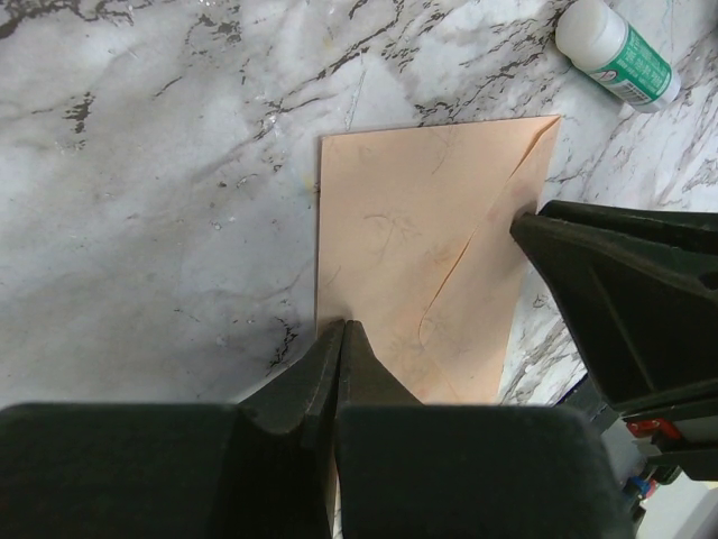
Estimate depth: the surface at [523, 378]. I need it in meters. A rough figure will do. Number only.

0.27

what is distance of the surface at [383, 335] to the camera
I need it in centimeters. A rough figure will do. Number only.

17

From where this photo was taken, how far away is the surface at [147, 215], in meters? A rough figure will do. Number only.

0.10

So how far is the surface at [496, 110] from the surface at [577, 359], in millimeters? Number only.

224

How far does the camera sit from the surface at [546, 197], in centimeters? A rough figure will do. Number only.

20

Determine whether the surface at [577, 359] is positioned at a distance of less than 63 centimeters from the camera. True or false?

true

